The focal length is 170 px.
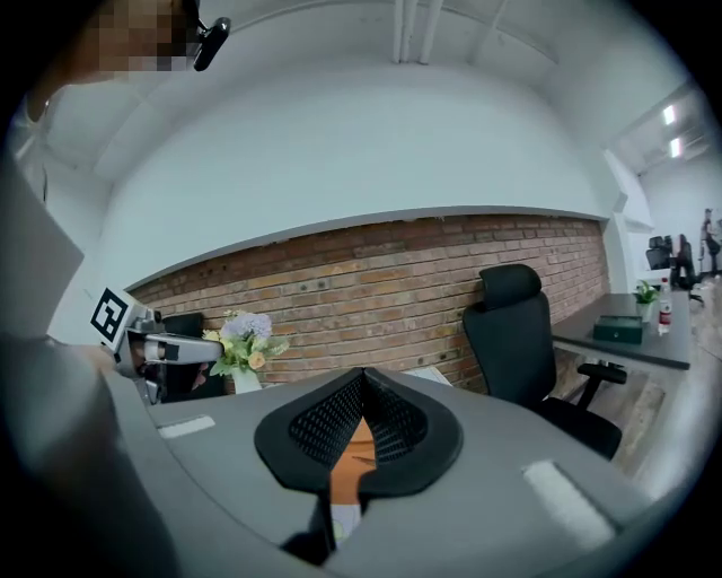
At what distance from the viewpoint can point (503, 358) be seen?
543mm

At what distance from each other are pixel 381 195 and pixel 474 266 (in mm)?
542

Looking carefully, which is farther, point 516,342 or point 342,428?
point 516,342

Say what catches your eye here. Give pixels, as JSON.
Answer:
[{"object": "box", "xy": [353, 449]}]

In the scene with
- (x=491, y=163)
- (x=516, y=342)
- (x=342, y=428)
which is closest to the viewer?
(x=342, y=428)

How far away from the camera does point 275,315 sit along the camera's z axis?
2.424ft

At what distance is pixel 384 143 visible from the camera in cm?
63.7

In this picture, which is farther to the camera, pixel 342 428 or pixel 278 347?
pixel 278 347

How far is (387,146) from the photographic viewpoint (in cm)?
63.6

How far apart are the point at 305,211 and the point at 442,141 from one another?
29.01 inches

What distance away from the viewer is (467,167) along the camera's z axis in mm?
624

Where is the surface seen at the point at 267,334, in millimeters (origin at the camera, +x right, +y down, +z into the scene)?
(-238, 126, 389)

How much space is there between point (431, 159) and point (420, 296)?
0.618 metres

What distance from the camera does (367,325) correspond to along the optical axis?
726mm

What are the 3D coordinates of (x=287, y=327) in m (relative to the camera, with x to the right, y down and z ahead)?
(-0.345, 0.198, 0.734)

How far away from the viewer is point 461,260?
0.733m

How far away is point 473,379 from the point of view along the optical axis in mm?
693

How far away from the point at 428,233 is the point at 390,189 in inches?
10.56
